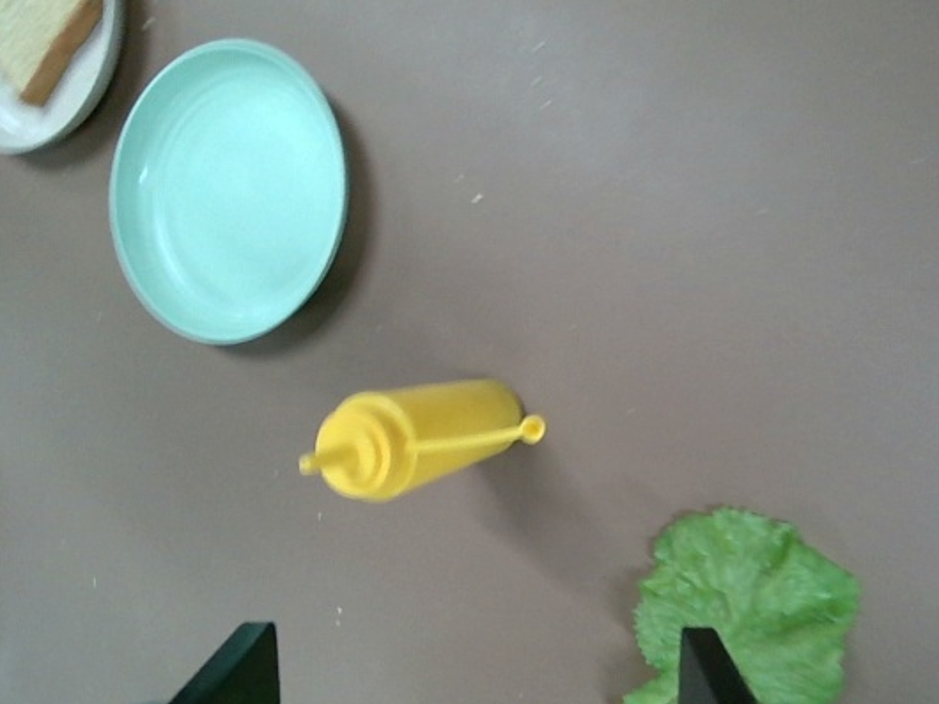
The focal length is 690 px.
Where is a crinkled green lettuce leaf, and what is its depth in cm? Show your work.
Pixel: (736, 571)
Opposite edges: (635, 614), (842, 669)
Apparent size = sqrt((842 - 635)^2 + (669 - 614)^2) = 214 px
Physical size ≈ 11.1 cm
Distance from the camera = focal length * physical size / apparent size = 690 * 11.1 / 214 = 35.8 cm
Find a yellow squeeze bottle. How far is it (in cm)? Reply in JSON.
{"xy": [387, 442], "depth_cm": 28.7}
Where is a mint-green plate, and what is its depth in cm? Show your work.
Pixel: (229, 167)
Opposite edges: (228, 41), (228, 343)
Apparent size = 343 - 41 = 302 px
Physical size ≈ 20.0 cm
Distance from the camera = focal length * physical size / apparent size = 690 * 20.0 / 302 = 45.7 cm
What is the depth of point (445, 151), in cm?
43.1
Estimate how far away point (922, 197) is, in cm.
34.5
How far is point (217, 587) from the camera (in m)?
0.516
